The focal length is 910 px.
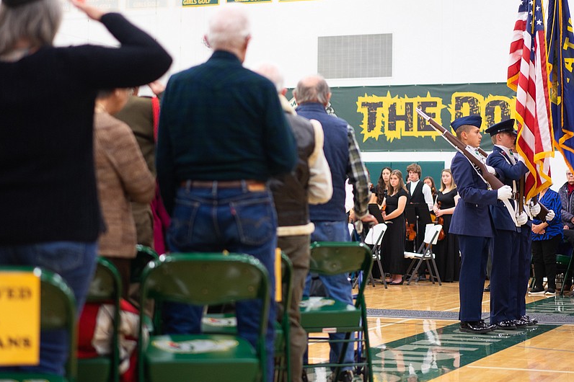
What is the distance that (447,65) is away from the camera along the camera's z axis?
16.0 meters

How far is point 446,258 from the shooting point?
43.4ft

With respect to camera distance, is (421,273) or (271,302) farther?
(421,273)

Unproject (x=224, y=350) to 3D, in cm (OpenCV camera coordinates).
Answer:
(-20, 51, 291)

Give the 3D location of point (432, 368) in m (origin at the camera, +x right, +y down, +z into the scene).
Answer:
(0.92, 1.13, 5.82)

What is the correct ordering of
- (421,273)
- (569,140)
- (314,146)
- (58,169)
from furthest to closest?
(421,273) > (569,140) > (314,146) > (58,169)

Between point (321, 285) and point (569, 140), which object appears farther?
point (569, 140)

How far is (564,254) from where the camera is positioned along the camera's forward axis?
12345 mm

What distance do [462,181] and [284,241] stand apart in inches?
138

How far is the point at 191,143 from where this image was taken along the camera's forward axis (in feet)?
10.4

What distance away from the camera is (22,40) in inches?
90.1

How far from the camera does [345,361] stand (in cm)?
503

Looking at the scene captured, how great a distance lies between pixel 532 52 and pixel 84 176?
7149 mm

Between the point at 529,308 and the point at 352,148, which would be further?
the point at 529,308

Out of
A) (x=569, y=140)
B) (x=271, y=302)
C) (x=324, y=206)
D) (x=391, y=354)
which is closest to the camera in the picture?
(x=271, y=302)

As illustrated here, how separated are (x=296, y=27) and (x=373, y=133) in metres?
2.56

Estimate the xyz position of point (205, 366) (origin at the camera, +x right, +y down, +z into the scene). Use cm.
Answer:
(-25, 53, 279)

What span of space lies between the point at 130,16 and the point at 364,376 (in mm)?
9756

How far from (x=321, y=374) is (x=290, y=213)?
1721 mm

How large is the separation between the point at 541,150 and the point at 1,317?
677 cm

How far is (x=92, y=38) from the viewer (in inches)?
506

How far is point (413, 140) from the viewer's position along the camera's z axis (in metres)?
16.0

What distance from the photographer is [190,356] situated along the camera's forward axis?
2851 mm
